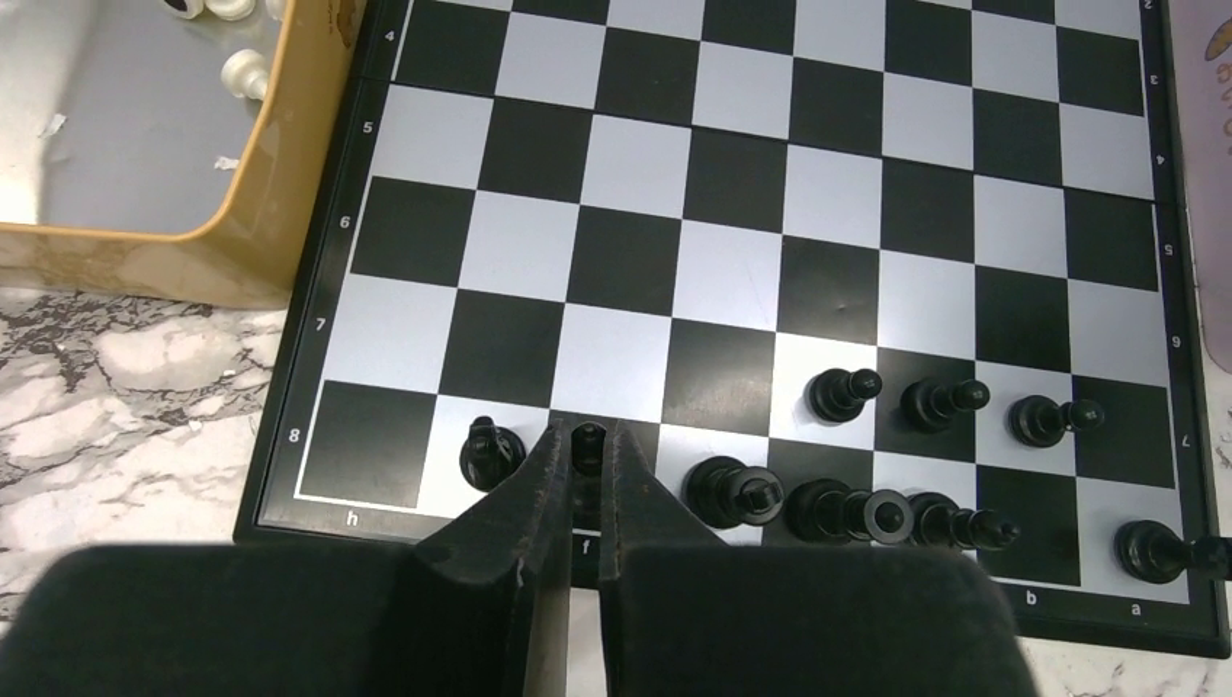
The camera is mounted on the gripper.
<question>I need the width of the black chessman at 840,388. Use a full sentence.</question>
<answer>The black chessman at 840,388 is roughly 15 mm across.</answer>
